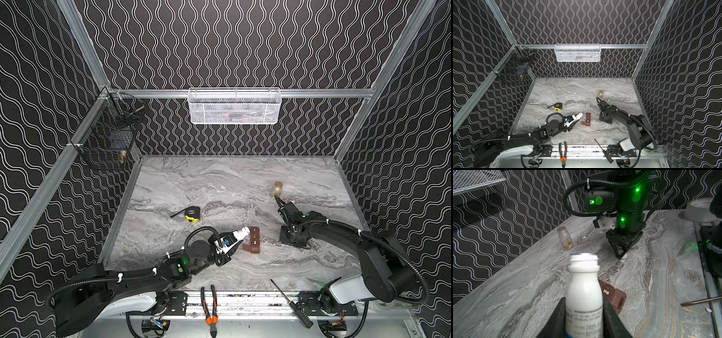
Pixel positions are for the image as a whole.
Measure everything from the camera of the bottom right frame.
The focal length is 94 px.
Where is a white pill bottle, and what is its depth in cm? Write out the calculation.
Pixel: (584, 286)
Edge pixels: (565, 295), (602, 295)
Size in the image = 602 - 565 = 37 px
Physical size ≈ 3.0 cm
Distance = focal length · physical size / size in the image = 94 · 3.0 / 37 = 7.6 cm
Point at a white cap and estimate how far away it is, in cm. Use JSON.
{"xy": [624, 256], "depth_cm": 31.1}
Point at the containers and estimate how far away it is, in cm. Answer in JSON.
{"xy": [614, 296], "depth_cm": 21.7}
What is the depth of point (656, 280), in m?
0.239
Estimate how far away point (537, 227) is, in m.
0.635
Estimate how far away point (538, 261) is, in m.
0.439
